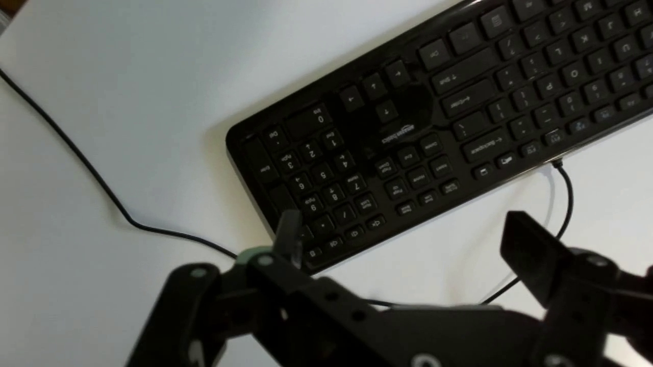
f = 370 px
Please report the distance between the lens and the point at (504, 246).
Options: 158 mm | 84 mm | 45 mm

158 mm

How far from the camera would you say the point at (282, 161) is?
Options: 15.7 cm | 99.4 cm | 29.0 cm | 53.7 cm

29.0 cm

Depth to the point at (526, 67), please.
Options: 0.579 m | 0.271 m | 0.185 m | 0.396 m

0.271 m

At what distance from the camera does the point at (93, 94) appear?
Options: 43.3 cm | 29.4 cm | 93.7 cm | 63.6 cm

29.4 cm

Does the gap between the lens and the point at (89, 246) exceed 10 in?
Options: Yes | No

Yes

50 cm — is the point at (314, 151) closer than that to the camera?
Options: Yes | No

Yes

